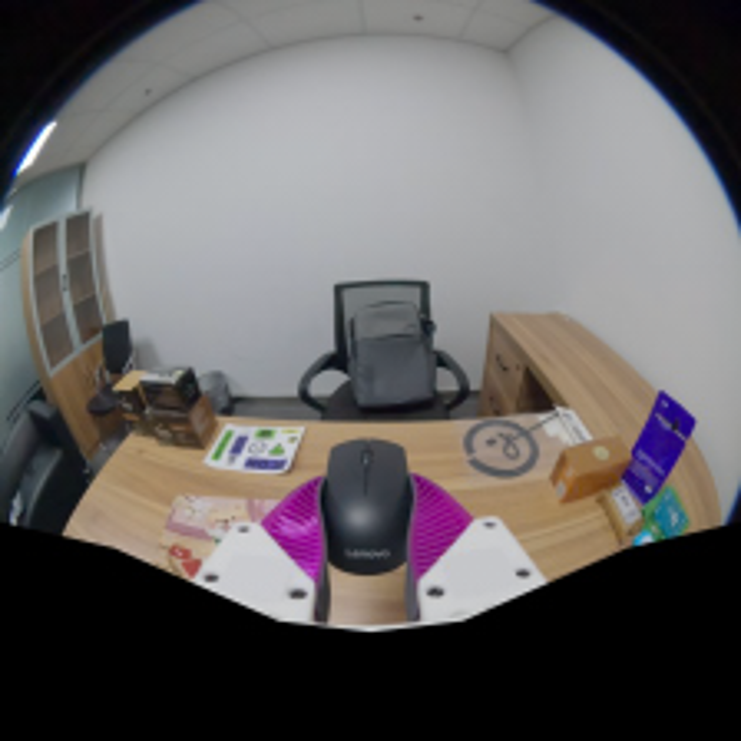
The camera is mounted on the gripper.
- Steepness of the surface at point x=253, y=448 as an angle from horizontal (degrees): 1°
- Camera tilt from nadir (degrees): 61°
